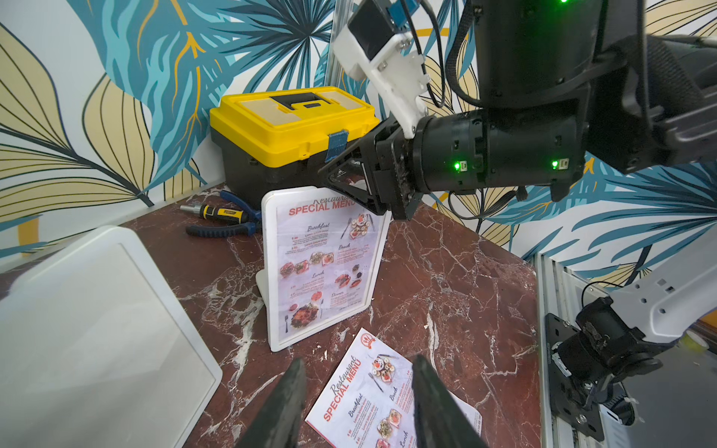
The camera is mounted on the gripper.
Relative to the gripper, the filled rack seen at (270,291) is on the left.
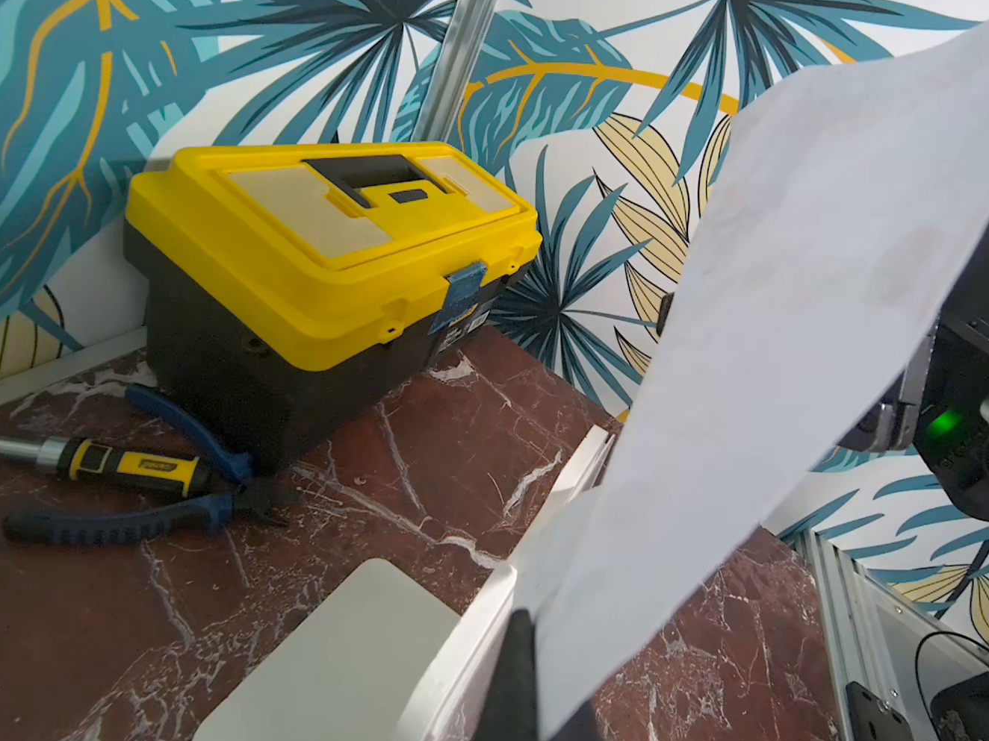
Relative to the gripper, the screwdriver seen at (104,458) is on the left.
